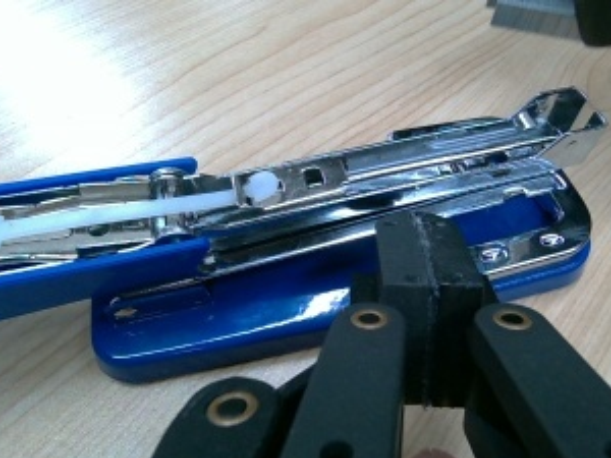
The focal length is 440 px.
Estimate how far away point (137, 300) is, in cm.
9.7
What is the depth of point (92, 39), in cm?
17.5
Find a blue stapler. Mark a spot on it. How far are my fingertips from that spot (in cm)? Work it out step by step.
Where the fingertips would meet: at (408, 252), depth ≈ 11.2 cm
Blue stapler: at (214, 259), depth ≈ 9.9 cm
Ahead = object depth - fingertip depth = 9.9 - 11.2 = -1.3 cm
Right of the fingertips ≈ -4.4 cm
Down from the fingertips ≈ 0.1 cm
Straight-line distance = sqrt(ahead^2 + right^2 + down^2) = sqrt((-1.3)^2 + (-4.4)^2 + 0.1^2) = 4.6 cm
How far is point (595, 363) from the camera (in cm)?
11.6
